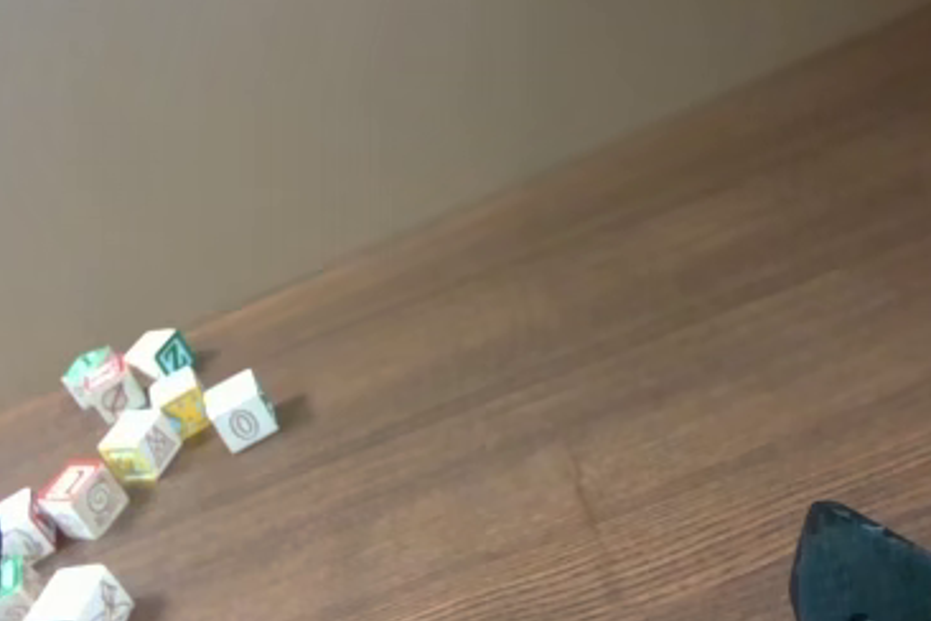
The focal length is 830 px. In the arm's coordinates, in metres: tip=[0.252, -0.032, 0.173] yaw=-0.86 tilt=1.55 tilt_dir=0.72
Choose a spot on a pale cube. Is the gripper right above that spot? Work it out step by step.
Pale cube: at (85, 497)
Where the gripper would land: below the picture
Gap right in the picture ≈ -0.254 m
Gap up in the picture ≈ 0.272 m
Picture right, in the arm's axes = (cos(yaw), sin(yaw)) = (cos(-0.86), sin(-0.86)) = (0.652, -0.758)
Picture up, in the arm's axes = (-sin(yaw), cos(yaw)) = (0.758, 0.652)
Move = gap right × picture right + gap up × picture up = -0.254 × (0.652, -0.758) + 0.272 × (0.758, 0.652) = (0.041, 0.370) m
Goal = tip + move = (0.252, -0.032) + (0.041, 0.370) = (0.293, 0.338) m
Length of the move = √(0.041² + 0.370²) = 0.372 m
Lined up (within 0.02 m)? 0.372 ≥ 0.02, so no
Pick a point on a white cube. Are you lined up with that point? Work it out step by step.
White cube: at (80, 612)
Where the gripper would land: below the picture
Gap right in the picture ≈ -0.216 m
Gap up in the picture ≈ 0.180 m
Picture right, in the arm's axes = (cos(yaw), sin(yaw)) = (cos(-0.86), sin(-0.86)) = (0.652, -0.758)
Picture up, in the arm's axes = (-sin(yaw), cos(yaw)) = (0.758, 0.652)
Move = gap right × picture right + gap up × picture up = -0.216 × (0.652, -0.758) + 0.180 × (0.758, 0.652) = (-0.004, 0.281) m
Goal = tip + move = (0.252, -0.032) + (-0.004, 0.281) = (0.248, 0.249) m
Length of the move = √((-0.004)² + 0.281²) = 0.281 m
Lined up (within 0.02 m)? 0.281 ≥ 0.02, so no
